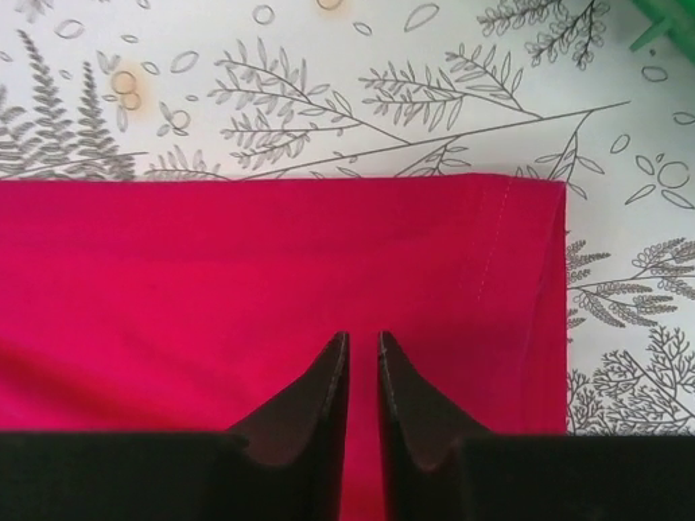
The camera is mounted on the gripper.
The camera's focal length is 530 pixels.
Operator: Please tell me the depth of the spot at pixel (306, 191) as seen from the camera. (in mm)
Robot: 177 millimetres
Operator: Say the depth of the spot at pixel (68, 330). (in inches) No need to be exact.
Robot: 8 inches
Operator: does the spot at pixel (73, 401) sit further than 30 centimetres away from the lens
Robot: No
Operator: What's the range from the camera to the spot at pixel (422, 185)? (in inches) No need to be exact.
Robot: 7 inches
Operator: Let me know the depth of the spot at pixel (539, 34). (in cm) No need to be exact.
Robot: 15 centimetres
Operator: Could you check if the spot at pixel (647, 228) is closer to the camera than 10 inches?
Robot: Yes
